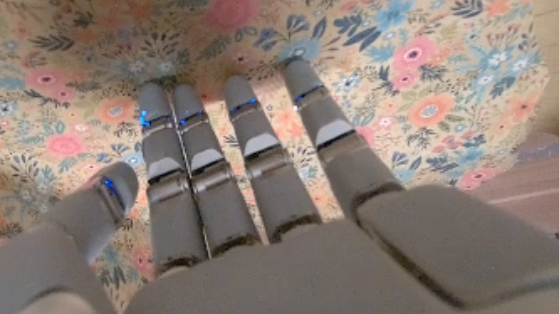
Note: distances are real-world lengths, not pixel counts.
Operator: How far is the spot at 299,88 to the spot at 5,15?
Robot: Close to 100 millimeters.
Operator: Which is further into the scene, the spot at 261,298 or the spot at 5,15?
Robot: The spot at 5,15.
Operator: Is the spot at 156,200 further back in the scene than the spot at 492,308?
Robot: yes
Operator: From this vantage point, how far off is the spot at 390,86?
Robot: Roughly 179 millimeters from the viewpoint.
Operator: Along the viewing direction, how far away is the spot at 299,88?
Robot: Approximately 138 millimeters.
